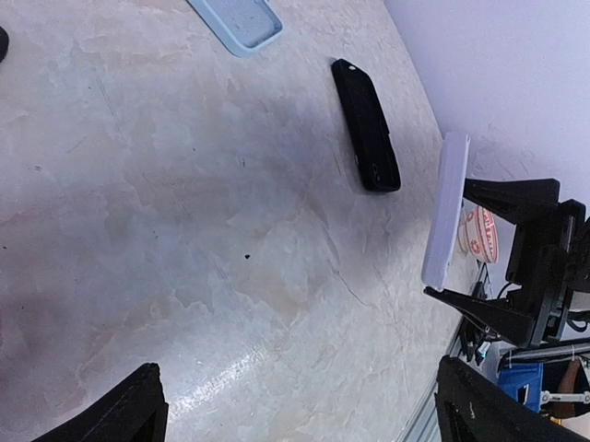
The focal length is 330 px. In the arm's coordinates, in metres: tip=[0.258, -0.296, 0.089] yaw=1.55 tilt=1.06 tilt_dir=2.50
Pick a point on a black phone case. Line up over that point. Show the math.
Black phone case: pixel (363, 112)
Where the gripper would land: (182, 360)
Error right in the picture: about 0.185 m
Error up in the picture: about 0.245 m
Picture right, in the arm's axes = (cos(yaw), sin(yaw)) = (cos(1.55), sin(1.55)) = (0.021, 1.000)
Picture up, in the arm's axes = (-sin(yaw), cos(yaw)) = (-1.000, 0.021)
Move = error right * picture right + error up * picture up = 0.185 * (0.021, 1.000) + 0.245 * (-1.000, 0.021) = (-0.241, 0.190) m
Goal = tip + move = (0.258, -0.296) + (-0.241, 0.190) = (0.017, -0.106) m
Distance to move = sqrt((-0.241)^2 + 0.190^2) = 0.307 m
Lined up already (within 0.02 m)? 0.307 >= 0.02, so no
